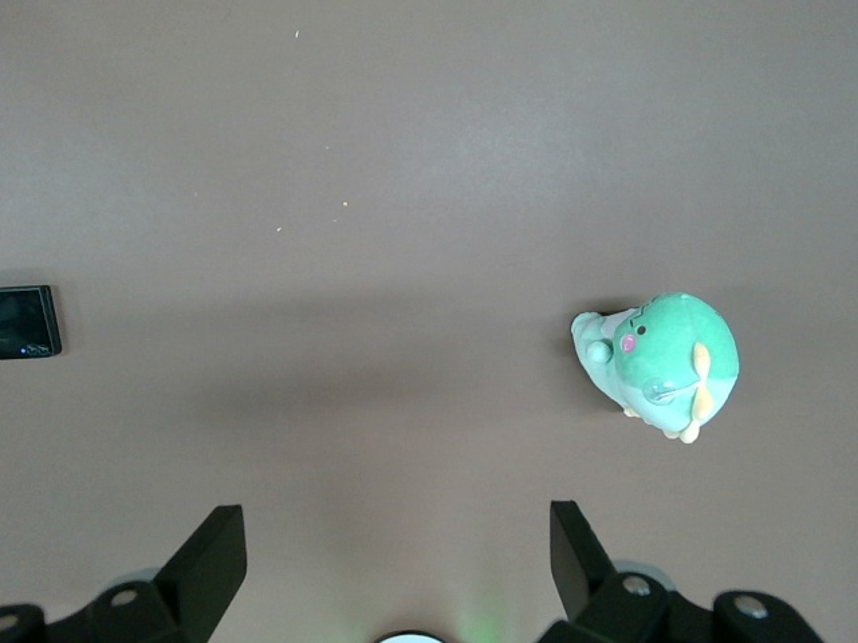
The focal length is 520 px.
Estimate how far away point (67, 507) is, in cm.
65.6
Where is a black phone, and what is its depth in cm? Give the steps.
Pixel: (28, 315)
Edge pixels: (30, 287), (30, 358)
Span in pixels = 358 - 287 = 71 px
True span ≈ 8.4 cm
Distance from the camera = focal length * true span / span in pixels = 520 * 8.4 / 71 = 61.5 cm
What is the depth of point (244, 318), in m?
0.605
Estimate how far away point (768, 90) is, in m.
0.553
